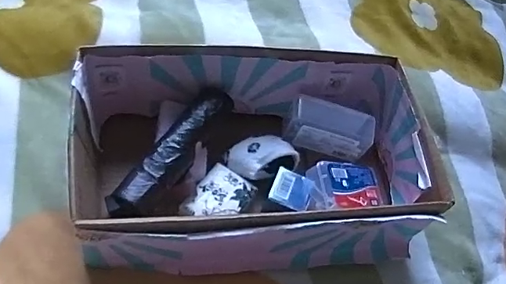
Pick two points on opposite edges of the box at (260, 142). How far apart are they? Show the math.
Real span ≈ 20.6 cm
Edges: (259, 270), (261, 48)
Span in the image = sqrt((261 - 259)^2 + (270 - 48)^2) = 222 px
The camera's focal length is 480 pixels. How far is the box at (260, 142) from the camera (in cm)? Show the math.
Depth = focal length * real span / span in the image = 480 * 20.6 / 222 = 44.5 cm
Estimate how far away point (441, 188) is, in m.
0.39
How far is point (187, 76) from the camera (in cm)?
44.6
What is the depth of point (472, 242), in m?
0.48
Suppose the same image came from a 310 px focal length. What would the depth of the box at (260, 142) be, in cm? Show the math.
Depth = focal length * real span / span in the image = 310 * 20.6 / 222 = 28.8 cm
